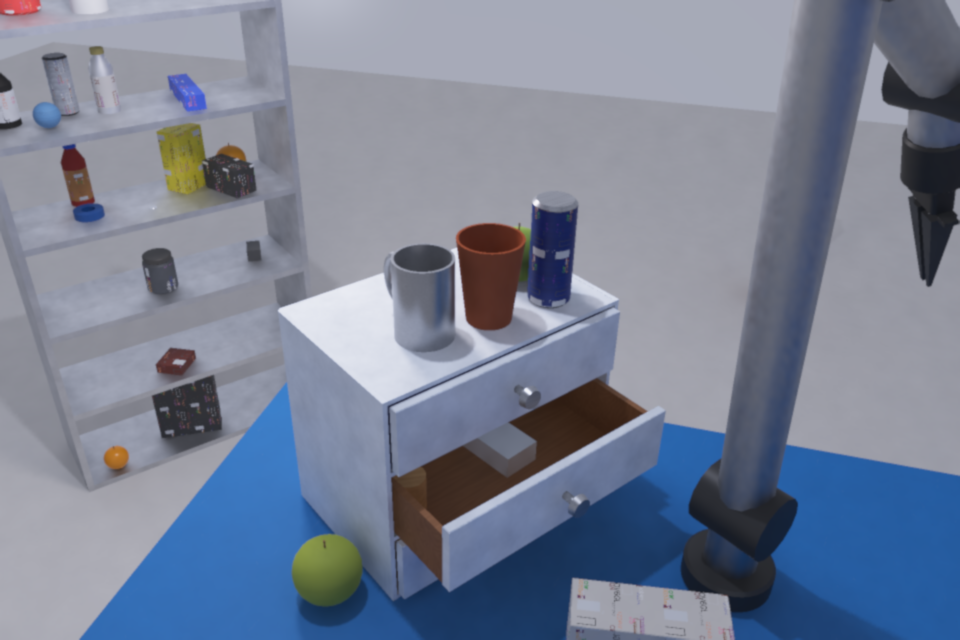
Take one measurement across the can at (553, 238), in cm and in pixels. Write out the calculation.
True span ≈ 14.0 cm
Opposite edges: (549, 307), (556, 191)
Span in pixels = √((556 - 549)² + (307 - 191)²) = 116 px
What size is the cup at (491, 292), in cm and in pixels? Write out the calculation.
True span ≈ 12.4 cm
Opposite edges: (491, 223), (491, 330)
Span in pixels = 330 - 223 = 107 px
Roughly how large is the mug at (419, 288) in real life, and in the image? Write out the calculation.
True span ≈ 12.1 cm
Opposite edges: (419, 243), (419, 351)
Span in pixels = 351 - 243 = 108 px
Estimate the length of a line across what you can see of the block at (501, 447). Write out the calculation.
True span ≈ 5.7 cm
Opposite edges: (490, 464), (516, 428)
Span in pixels = √((516 - 490)² + (464 - 428)²) = 44 px
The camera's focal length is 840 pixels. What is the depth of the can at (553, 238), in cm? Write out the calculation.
Distance = focal length × true span / span in pixels = 840 × 14.0 / 116 = 101.4 cm
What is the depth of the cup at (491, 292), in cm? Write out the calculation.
Distance = focal length × true span / span in pixels = 840 × 12.4 / 107 = 97.3 cm
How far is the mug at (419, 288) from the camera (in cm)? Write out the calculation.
Distance = focal length × true span / span in pixels = 840 × 12.1 / 108 = 94.1 cm
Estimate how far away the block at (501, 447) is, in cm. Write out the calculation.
Distance = focal length × true span / span in pixels = 840 × 5.7 / 44 = 108.8 cm
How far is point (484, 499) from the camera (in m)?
1.008
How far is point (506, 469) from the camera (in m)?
1.036
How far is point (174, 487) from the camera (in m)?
2.279
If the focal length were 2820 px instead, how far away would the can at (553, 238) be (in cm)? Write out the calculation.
Distance = focal length × true span / span in pixels = 2820 × 14.0 / 116 = 340.3 cm
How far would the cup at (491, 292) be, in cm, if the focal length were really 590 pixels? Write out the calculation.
Distance = focal length × true span / span in pixels = 590 × 12.4 / 107 = 68.4 cm
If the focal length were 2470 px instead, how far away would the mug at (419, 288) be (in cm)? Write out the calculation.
Distance = focal length × true span / span in pixels = 2470 × 12.1 / 108 = 276.7 cm
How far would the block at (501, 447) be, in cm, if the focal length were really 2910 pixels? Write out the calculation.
Distance = focal length × true span / span in pixels = 2910 × 5.7 / 44 = 377.0 cm
